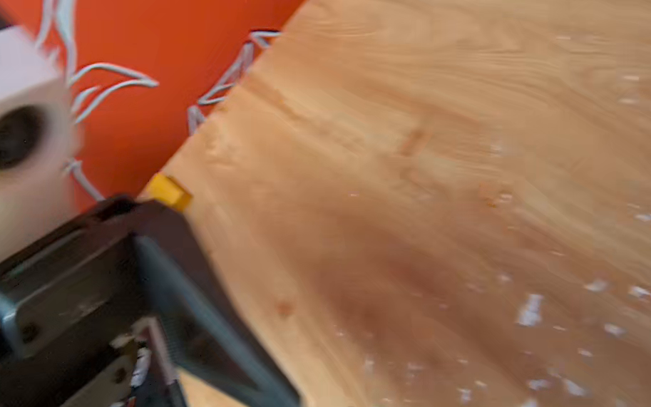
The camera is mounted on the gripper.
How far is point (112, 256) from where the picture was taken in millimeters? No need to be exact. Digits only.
159
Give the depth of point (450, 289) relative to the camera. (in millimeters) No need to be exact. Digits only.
338
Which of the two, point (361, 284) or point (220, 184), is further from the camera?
point (220, 184)
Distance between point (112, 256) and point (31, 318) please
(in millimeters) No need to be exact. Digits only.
34
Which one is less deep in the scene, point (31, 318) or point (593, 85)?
point (31, 318)
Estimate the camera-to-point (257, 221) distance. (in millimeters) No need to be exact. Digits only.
480
